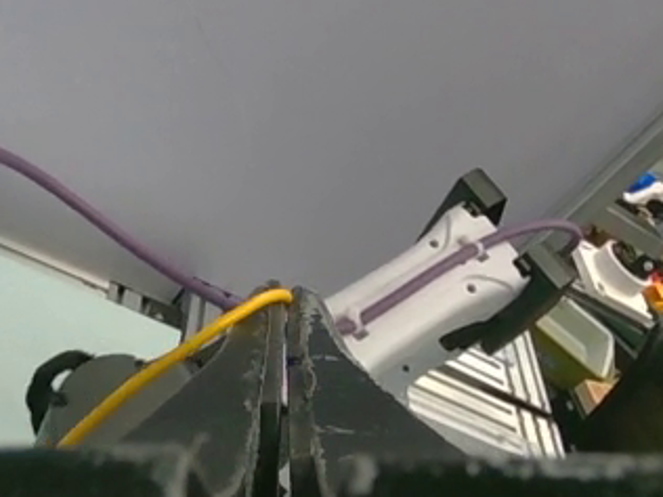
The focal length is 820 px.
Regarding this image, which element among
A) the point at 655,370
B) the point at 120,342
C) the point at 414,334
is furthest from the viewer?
the point at 655,370

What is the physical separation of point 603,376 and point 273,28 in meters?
2.26

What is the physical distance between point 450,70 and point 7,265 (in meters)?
0.50

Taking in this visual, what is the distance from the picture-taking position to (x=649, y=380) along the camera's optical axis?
5.150 ft

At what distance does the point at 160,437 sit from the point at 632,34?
81.3cm

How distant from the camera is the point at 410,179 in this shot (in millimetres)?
901

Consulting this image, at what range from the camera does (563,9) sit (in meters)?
0.78

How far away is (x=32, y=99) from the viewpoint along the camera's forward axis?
2.683ft

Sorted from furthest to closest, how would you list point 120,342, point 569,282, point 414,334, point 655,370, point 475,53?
point 655,370, point 120,342, point 475,53, point 569,282, point 414,334

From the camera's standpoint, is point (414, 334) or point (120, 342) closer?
point (414, 334)

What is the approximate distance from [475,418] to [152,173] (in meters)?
0.55

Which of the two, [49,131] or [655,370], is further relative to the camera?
[655,370]

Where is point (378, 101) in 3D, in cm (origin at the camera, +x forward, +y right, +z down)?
(83.6, 4.8, -15.1)

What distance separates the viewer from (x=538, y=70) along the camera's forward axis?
32.27 inches

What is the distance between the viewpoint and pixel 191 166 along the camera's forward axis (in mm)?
878

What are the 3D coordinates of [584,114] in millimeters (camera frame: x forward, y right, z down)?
(858, 262, -141)

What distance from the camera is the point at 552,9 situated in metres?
0.78

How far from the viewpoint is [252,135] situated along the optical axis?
0.85 metres

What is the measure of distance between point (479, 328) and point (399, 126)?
0.38 metres

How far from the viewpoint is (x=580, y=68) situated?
2.692ft

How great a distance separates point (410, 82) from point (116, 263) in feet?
1.30

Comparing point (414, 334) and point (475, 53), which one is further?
point (475, 53)

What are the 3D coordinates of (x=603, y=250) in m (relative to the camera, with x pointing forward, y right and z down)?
(1.589, 0.516, 0.002)
